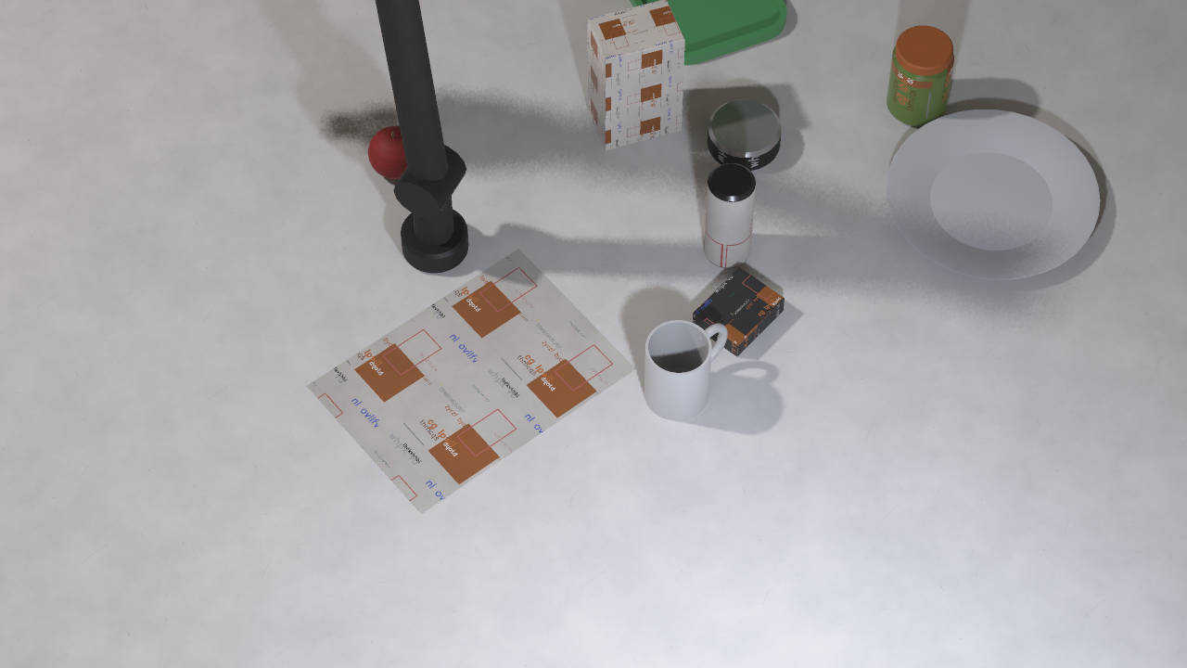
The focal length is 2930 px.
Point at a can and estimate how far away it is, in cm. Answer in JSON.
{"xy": [744, 134], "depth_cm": 337.9}
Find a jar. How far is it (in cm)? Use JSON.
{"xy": [920, 75], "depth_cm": 335.3}
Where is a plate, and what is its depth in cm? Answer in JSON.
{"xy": [992, 194], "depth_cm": 336.9}
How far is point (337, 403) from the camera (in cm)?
321.4
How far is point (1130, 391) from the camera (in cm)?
322.3
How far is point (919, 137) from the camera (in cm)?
339.8
